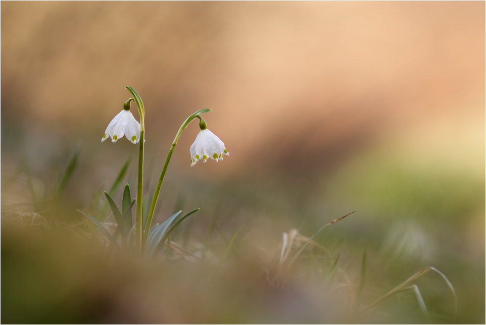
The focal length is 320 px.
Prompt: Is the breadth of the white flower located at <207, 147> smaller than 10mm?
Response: no

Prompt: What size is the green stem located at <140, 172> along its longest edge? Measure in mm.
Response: 118mm

